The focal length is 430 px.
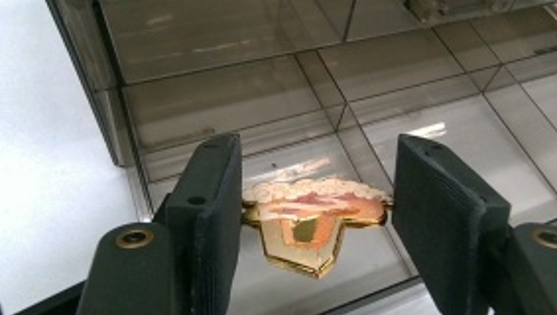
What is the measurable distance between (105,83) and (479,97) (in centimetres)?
15.0

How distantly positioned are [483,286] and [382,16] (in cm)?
9.4

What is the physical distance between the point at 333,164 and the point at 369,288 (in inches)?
1.85

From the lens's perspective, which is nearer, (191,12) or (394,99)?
(191,12)

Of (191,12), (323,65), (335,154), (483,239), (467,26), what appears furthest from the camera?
(467,26)

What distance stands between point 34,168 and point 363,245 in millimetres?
118

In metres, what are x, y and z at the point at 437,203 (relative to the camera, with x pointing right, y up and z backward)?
(0.032, -0.009, -0.085)

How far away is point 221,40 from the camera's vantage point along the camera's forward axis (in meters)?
0.124

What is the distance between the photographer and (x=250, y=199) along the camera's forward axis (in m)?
0.098

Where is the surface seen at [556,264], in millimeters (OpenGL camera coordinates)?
(42, -16, -63)

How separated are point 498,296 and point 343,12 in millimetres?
92

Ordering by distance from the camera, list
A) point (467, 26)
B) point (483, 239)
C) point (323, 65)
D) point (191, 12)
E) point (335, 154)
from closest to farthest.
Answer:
point (483, 239)
point (191, 12)
point (335, 154)
point (323, 65)
point (467, 26)

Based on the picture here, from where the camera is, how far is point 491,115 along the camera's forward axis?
0.179 m

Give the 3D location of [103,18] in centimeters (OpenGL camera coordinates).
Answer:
(-4.3, 3.4, -10.6)

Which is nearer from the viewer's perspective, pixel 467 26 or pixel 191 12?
pixel 191 12

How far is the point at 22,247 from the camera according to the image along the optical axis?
0.137 m

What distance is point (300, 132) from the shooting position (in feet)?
0.547

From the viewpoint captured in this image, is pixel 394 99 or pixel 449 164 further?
pixel 394 99

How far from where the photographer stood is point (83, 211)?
0.145m

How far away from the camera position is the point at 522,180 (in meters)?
0.162

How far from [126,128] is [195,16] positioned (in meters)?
0.044

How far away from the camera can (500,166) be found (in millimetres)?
165

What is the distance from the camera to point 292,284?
0.444 feet
